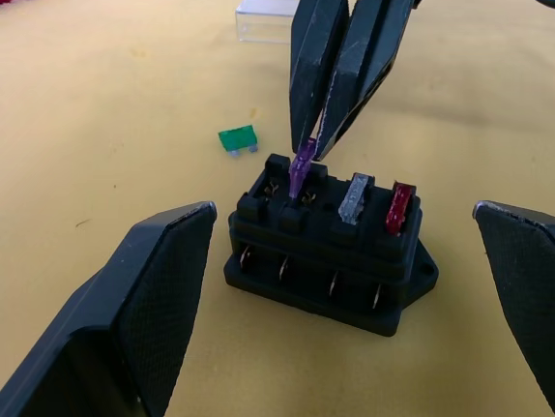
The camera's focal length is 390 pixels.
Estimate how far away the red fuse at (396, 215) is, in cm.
13.2
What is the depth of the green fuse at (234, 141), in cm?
19.5
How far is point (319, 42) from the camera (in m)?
0.118
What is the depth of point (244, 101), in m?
0.237
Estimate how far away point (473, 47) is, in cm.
29.3
